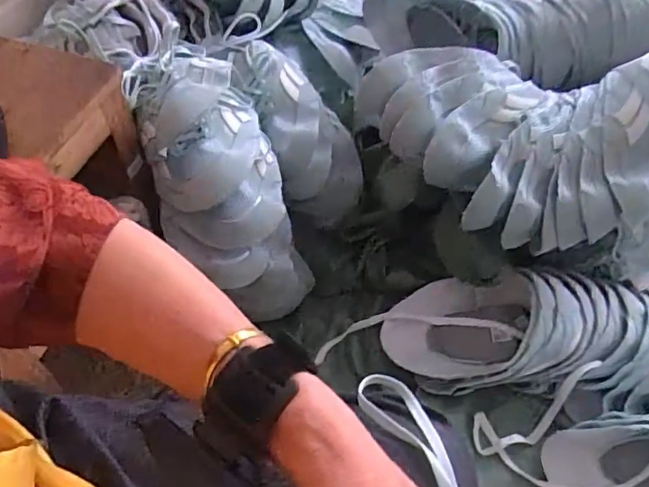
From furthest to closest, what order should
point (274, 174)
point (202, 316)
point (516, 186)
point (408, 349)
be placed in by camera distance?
point (408, 349) > point (274, 174) > point (516, 186) > point (202, 316)

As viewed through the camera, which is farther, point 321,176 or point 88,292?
point 321,176

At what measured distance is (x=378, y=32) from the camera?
35.69 inches

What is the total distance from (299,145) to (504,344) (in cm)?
40.0

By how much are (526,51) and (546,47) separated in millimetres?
30

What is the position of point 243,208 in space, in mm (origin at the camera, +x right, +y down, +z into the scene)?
(-98, -42, 653)

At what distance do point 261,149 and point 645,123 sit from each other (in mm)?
462

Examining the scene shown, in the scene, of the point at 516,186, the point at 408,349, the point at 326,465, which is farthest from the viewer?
the point at 408,349

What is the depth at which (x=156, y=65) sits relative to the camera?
28.75 inches

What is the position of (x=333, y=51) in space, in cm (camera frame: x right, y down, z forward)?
(1.6, -34.3, 97.4)

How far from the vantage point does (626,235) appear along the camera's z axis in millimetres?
760

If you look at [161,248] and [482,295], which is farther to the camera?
[482,295]

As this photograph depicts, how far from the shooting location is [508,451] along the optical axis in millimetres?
764

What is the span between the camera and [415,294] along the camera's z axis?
0.83 metres

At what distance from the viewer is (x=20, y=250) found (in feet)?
0.86

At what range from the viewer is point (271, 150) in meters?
0.74

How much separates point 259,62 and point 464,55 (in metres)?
0.29

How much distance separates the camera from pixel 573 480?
719 mm

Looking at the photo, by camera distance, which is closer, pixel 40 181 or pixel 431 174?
pixel 40 181

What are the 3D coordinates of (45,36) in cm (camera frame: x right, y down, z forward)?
(-38.3, -28.4, 74.3)

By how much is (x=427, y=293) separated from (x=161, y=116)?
0.46m

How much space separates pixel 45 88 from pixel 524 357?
2.224ft

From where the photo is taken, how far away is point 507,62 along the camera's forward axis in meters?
0.74
